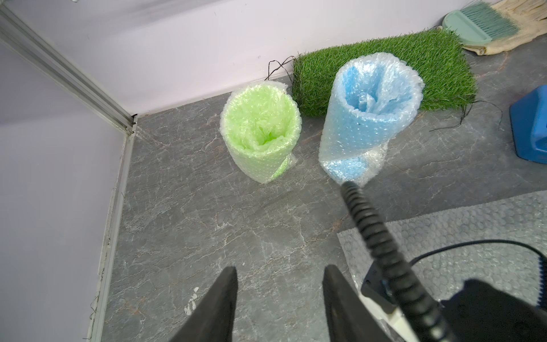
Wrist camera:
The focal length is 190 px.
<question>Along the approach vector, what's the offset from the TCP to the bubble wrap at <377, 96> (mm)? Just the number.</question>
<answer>179</answer>
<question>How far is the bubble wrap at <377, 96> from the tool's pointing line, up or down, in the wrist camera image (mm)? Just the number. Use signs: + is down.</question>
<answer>-56</answer>
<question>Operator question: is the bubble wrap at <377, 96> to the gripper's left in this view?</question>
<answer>no</answer>
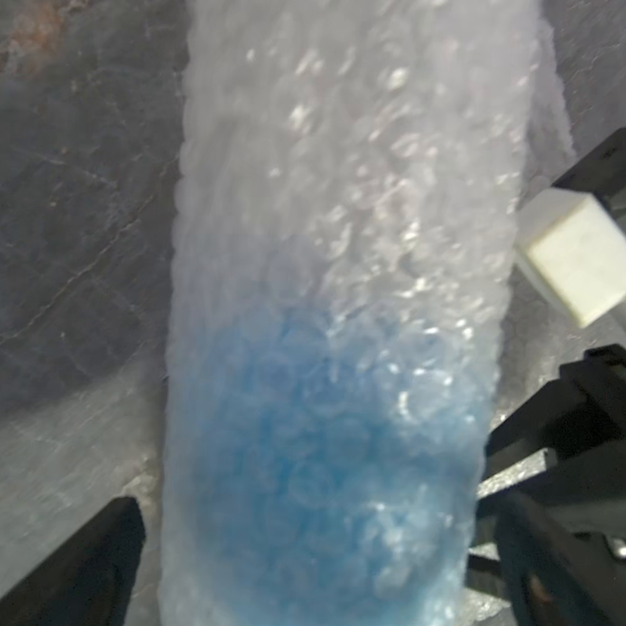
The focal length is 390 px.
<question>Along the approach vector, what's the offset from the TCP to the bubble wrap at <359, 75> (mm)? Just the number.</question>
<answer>10</answer>
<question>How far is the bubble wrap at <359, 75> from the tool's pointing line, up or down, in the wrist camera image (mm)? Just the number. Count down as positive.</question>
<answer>-90</answer>
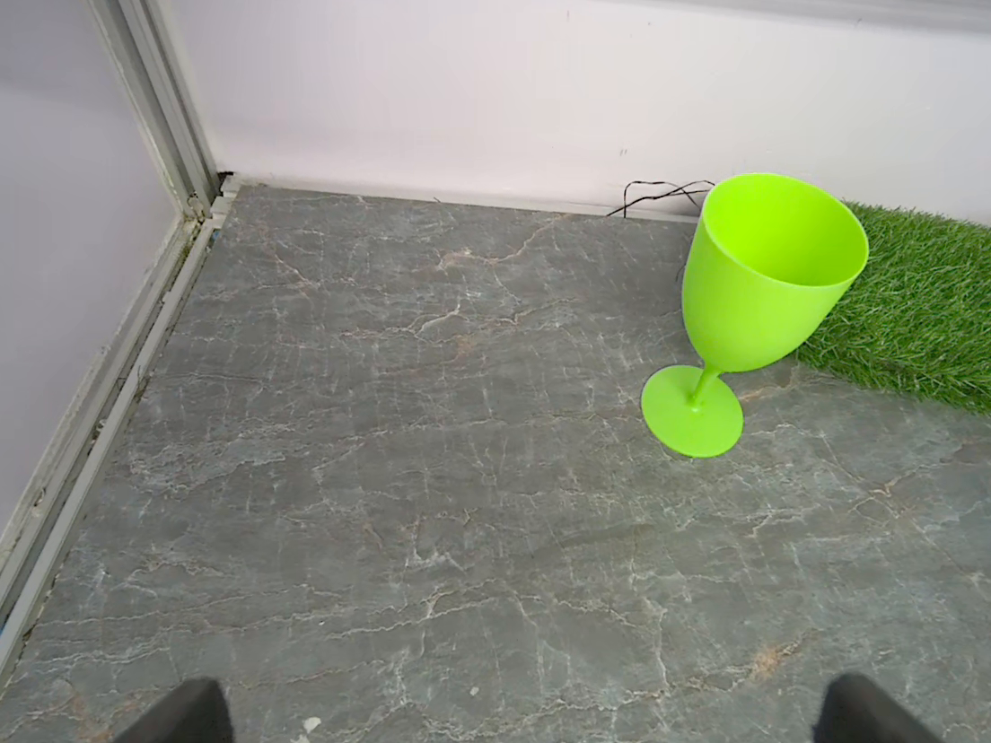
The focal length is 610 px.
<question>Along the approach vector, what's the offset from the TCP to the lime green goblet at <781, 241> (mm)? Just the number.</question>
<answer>286</answer>
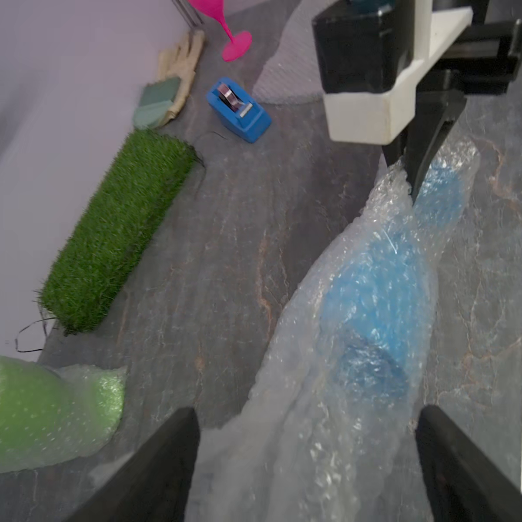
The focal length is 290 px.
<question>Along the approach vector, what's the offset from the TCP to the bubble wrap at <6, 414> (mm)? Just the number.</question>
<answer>112</answer>
